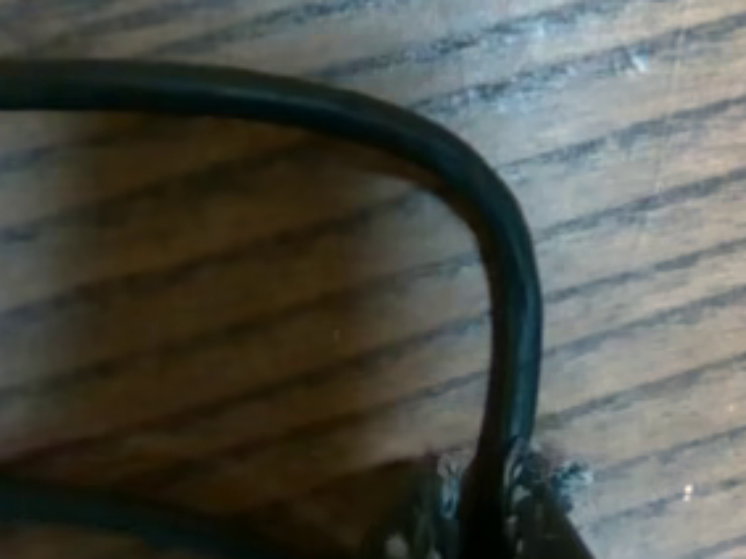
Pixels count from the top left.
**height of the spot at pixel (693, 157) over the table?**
Its height is 0.0 in.

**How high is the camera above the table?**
It's 3.7 in up.

